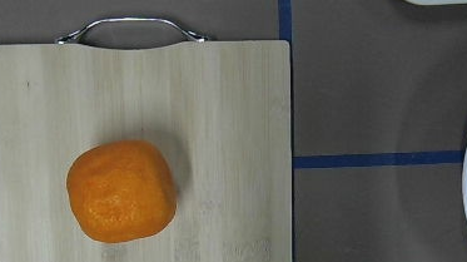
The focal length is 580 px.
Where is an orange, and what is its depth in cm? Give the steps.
Location: (120, 184)
Edges: (71, 202), (171, 180)
Size in the image = √((171 − 71)² + (202 − 180)²) = 102 px
True size ≈ 7.0 cm
Distance = focal length × true size ÷ size in the image = 580 × 7.0 ÷ 102 = 39.8 cm
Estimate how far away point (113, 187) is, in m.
0.39
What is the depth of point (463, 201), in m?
0.47
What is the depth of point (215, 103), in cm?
44.1
